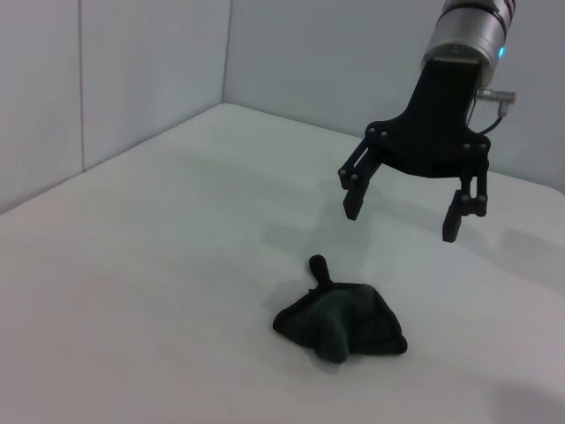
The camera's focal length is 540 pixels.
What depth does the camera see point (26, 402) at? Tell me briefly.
From the viewpoint of this photo, point (26, 402) is 36.2 centimeters away.
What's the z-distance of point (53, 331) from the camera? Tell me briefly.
The estimated depth of point (53, 331) from the camera is 42.2 centimeters.
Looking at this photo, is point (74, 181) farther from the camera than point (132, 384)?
Yep
